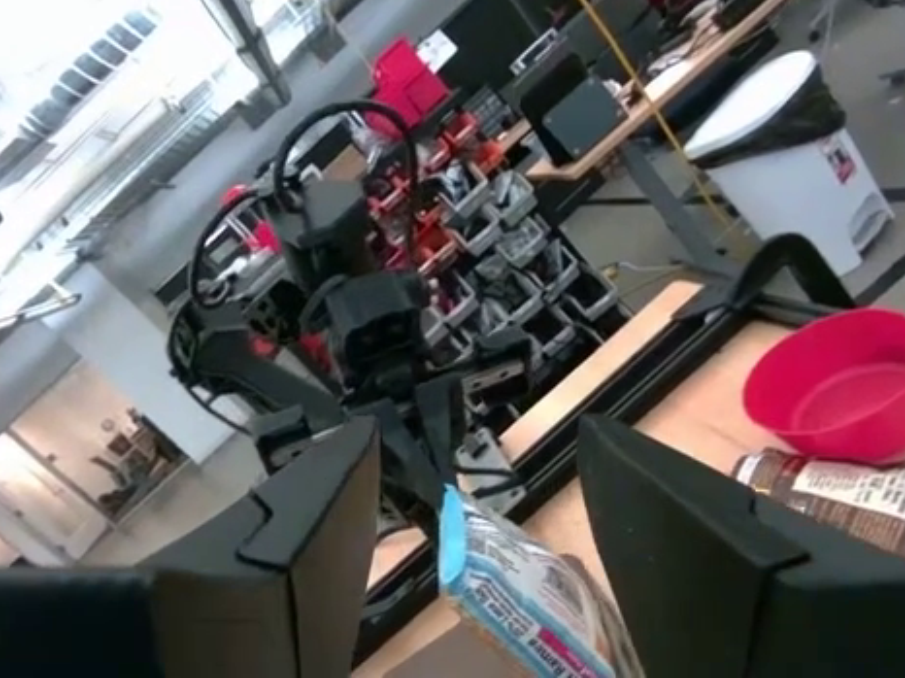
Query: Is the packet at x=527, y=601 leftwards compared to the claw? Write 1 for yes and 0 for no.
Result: 0
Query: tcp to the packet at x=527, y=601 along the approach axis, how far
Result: Estimated 12.7 centimeters.
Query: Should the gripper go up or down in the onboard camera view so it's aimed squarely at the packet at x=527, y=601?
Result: It's down.
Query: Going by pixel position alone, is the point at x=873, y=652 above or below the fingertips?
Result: The point at x=873, y=652 appears below the fingertips in the image.
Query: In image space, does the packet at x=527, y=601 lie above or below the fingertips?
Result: The packet at x=527, y=601 appears below the fingertips in the image.
